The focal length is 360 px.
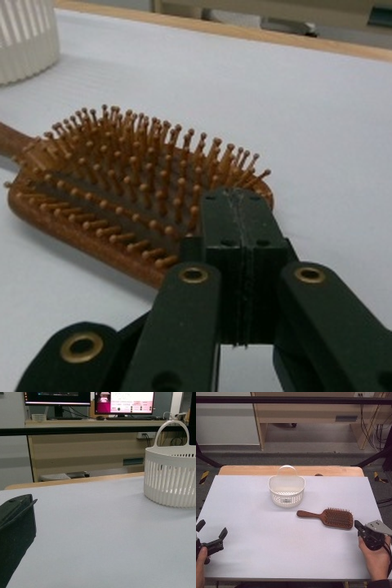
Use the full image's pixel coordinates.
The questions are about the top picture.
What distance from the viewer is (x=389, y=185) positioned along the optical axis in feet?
0.69

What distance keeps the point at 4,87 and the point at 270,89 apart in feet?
0.70

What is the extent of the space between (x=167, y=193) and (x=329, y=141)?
13.9cm

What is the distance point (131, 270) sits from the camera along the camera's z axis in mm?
143

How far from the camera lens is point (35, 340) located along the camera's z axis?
0.14m

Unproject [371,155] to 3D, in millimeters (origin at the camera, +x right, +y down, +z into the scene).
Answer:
(115, -26, 230)

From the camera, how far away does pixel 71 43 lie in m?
0.35

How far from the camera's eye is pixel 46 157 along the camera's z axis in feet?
0.59

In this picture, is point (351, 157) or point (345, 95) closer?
point (351, 157)

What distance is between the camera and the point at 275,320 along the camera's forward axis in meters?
0.08

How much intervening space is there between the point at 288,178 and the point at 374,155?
6.7 centimetres

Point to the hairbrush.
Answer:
[123,191]

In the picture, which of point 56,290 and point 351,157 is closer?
point 56,290

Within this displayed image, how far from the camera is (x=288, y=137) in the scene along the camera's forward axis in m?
0.24

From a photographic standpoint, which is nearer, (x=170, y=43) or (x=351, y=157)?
(x=351, y=157)

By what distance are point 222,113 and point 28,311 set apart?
0.18 m

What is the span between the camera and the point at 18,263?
0.16 m

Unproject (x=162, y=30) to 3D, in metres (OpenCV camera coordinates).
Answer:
(-0.036, -0.178, 0.379)
